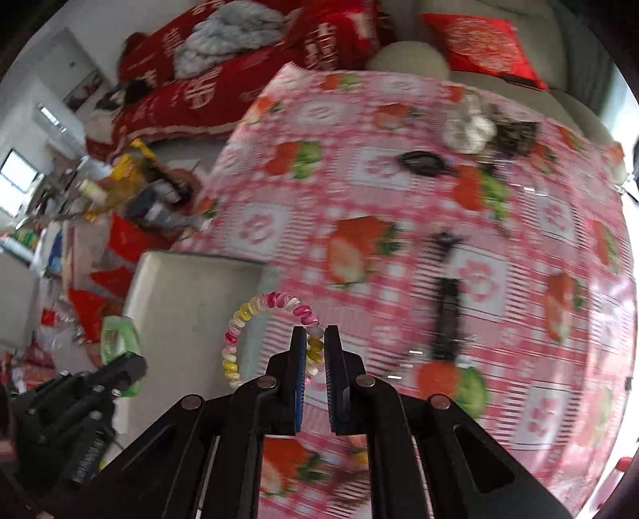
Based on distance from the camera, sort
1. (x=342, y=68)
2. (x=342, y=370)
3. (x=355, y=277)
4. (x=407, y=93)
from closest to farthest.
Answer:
(x=342, y=370) → (x=355, y=277) → (x=407, y=93) → (x=342, y=68)

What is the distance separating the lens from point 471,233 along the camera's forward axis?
225mm

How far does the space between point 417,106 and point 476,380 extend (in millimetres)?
402

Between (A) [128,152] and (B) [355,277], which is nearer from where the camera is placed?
(B) [355,277]

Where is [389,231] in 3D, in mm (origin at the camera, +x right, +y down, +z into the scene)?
(81, -43, 249)

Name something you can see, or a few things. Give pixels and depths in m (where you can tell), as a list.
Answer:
- bangle (120,343)
- strawberry tablecloth (399,192): 0.263 m
- dark oval clip (423,164): 0.259 m
- black hair clip (445,315): 0.199 m

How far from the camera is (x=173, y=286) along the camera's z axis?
11.50 inches

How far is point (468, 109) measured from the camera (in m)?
0.235

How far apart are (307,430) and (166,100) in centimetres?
174.0

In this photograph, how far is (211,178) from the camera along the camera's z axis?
1.197 ft

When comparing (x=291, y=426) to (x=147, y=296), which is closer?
(x=291, y=426)

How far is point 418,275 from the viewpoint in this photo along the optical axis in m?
0.225

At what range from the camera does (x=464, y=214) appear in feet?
0.766

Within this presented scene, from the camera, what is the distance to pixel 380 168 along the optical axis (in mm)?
282

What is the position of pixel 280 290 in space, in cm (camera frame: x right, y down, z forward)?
(-3.4, 1.9, 25.7)

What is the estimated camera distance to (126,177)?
0.545 meters

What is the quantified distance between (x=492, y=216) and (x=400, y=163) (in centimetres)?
13.1

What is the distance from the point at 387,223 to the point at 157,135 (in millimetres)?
1837
